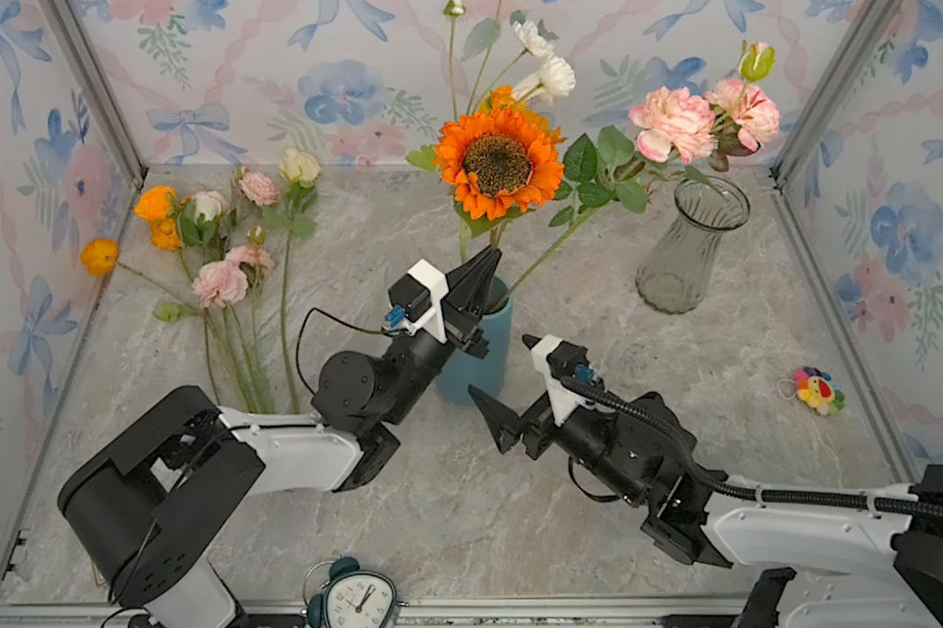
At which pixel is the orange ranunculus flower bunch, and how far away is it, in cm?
(154, 203), 111.3 cm
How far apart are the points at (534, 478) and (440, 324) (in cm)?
36.0
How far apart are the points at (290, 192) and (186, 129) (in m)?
0.235
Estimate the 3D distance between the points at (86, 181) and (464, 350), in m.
0.781
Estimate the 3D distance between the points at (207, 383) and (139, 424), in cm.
47.7
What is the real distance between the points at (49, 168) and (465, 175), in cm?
73.6
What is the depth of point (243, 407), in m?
0.937
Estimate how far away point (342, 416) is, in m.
0.607
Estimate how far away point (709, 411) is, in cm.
94.4
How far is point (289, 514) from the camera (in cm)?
85.9
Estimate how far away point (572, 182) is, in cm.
68.3
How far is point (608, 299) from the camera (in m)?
1.065
